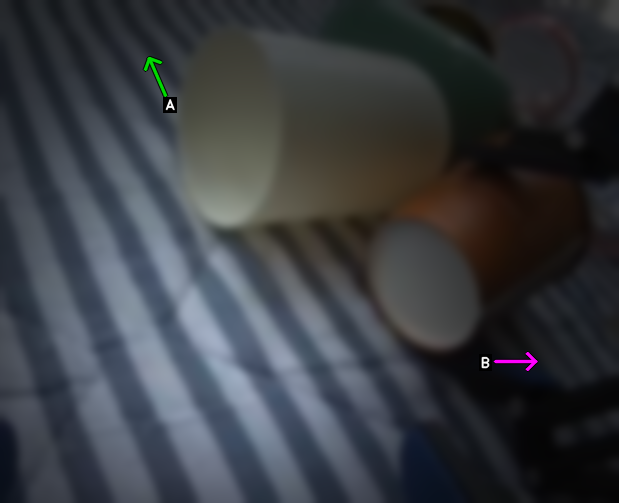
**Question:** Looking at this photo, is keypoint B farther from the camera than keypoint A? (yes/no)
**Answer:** No

